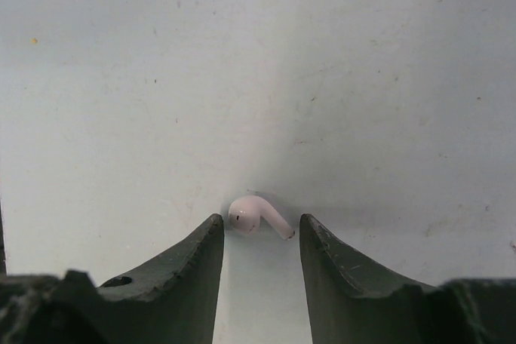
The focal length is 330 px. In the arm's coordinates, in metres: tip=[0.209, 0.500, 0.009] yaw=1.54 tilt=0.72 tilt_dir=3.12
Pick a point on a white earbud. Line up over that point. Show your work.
White earbud: pixel (250, 207)
Going straight down, the gripper lands at: (259, 220)
Error right in the image ≈ -0.004 m
Error up in the image ≈ 0.006 m
Image right, in the arm's axes = (cos(yaw), sin(yaw)) = (cos(1.54), sin(1.54)) = (0.031, 1.000)
Image up, in the arm's axes = (-sin(yaw), cos(yaw)) = (-1.000, 0.031)
Move = error right × image right + error up × image up = -0.004 × (0.031, 1.000) + 0.006 × (-1.000, 0.031) = (-0.006, -0.004) m
New position = tip + move = (0.209, 0.500) + (-0.006, -0.004) = (0.203, 0.496) m
Distance to move = √((-0.006)² + (-0.004)²) = 0.007 m
Lined up before moving (within 0.02 m)? 0.007 < 0.02, so yes
